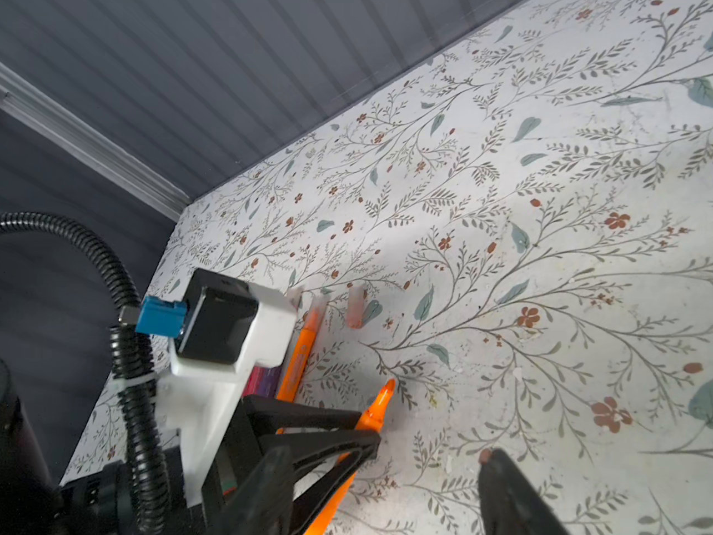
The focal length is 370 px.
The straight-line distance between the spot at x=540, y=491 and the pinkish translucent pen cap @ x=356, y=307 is 20.8 cm.
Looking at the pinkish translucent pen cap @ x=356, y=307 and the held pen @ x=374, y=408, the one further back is the pinkish translucent pen cap.
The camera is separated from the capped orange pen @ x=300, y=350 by 38.3 cm.
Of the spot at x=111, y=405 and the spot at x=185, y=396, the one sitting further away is the spot at x=111, y=405.
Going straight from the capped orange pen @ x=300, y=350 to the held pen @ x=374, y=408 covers 15.2 cm.
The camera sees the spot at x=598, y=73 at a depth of 31.9 cm.
